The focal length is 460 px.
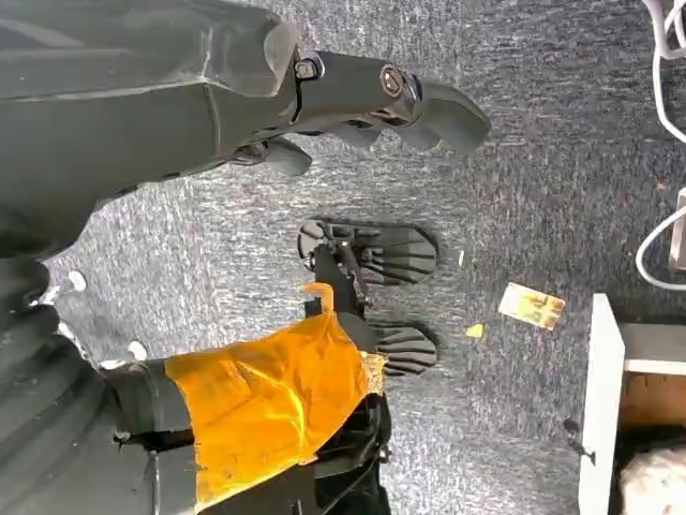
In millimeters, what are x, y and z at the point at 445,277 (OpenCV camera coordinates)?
(160, 31, 709)

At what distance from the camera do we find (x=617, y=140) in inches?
21.75

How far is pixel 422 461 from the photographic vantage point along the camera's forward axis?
0.865 meters

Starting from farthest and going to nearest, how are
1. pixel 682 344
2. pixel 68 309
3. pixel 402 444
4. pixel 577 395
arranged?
pixel 68 309
pixel 402 444
pixel 577 395
pixel 682 344

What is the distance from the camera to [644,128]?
53.6 centimetres

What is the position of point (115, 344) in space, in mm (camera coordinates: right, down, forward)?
(-528, 204, 1098)

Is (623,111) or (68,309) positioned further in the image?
(68,309)

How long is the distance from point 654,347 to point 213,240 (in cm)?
71.8

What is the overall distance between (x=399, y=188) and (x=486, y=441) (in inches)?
18.56

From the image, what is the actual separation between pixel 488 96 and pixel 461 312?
1.069ft

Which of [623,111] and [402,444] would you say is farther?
[402,444]

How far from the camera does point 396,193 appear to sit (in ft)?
2.280

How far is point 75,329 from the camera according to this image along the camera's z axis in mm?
1135

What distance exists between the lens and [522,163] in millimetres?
608

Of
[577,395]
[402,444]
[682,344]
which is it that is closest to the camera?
[682,344]

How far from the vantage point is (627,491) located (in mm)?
607

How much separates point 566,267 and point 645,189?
142 millimetres

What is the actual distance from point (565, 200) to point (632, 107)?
0.135 m

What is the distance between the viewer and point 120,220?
3.123ft

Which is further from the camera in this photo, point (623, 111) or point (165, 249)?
point (165, 249)

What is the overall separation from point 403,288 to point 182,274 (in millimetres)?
456

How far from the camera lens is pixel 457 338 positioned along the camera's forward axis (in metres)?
0.739

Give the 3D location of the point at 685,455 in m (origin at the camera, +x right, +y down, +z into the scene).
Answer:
(0.471, 0.273, 0.595)
